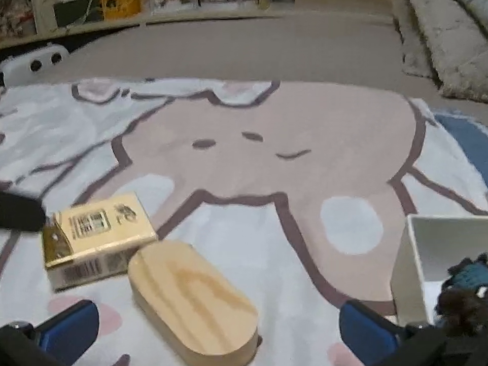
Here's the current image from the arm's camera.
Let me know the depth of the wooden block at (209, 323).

18.3 cm

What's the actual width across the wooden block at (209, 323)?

4.6 cm

